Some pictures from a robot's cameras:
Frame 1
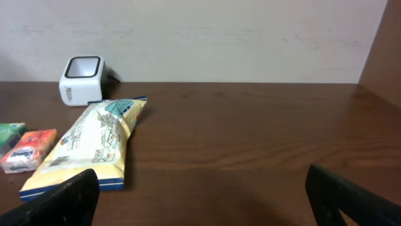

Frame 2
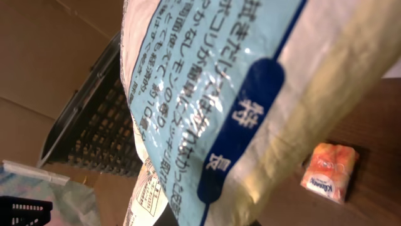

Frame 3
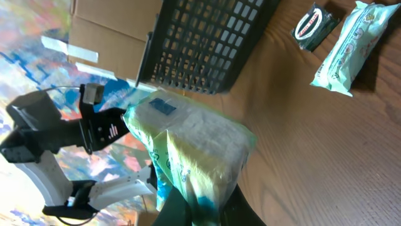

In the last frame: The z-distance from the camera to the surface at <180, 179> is 73 mm.
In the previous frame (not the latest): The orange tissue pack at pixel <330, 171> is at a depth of 273 mm.
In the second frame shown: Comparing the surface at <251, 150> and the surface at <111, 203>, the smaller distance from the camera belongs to the surface at <251, 150>.
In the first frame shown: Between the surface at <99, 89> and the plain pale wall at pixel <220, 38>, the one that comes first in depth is the surface at <99, 89>.
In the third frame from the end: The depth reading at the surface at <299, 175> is 315 mm.
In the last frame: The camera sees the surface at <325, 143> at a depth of 290 mm.
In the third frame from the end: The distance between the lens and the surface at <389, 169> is 328 mm.
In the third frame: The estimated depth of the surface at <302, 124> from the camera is 336 mm.
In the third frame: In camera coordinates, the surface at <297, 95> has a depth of 364 mm.
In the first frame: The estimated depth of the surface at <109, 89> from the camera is 564 mm.
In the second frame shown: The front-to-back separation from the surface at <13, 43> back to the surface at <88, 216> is 251 mm.
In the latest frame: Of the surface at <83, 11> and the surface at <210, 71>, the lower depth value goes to the surface at <210, 71>.
